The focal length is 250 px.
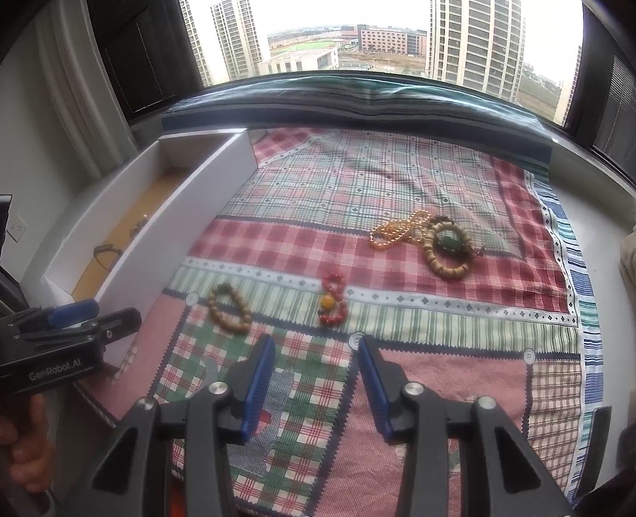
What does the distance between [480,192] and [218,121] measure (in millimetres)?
723

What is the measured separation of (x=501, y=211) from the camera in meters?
0.384

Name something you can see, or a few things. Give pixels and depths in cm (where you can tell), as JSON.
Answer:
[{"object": "cloth", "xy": [401, 173], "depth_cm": 44.9}, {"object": "wide window", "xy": [361, 30]}, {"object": "red bracelet", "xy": [333, 299]}]

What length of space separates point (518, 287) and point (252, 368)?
0.385 meters

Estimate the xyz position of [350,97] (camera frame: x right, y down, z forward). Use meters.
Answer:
(0.078, -0.388, 0.516)

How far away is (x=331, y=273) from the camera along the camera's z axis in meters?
0.334

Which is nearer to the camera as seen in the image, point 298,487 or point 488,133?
point 298,487

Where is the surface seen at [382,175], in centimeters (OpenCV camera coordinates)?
(12.5, -16.3, 46.0)

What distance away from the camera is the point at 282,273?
1.147ft

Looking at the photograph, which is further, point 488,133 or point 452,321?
point 488,133

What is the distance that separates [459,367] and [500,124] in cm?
56.6

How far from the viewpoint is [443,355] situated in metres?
0.256

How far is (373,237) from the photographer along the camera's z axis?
0.373 metres

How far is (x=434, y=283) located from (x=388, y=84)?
0.488m

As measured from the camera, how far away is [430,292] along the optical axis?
0.307 m

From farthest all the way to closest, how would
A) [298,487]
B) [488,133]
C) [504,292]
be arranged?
[488,133], [504,292], [298,487]

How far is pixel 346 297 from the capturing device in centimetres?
31.9

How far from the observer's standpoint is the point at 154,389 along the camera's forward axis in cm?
25.4
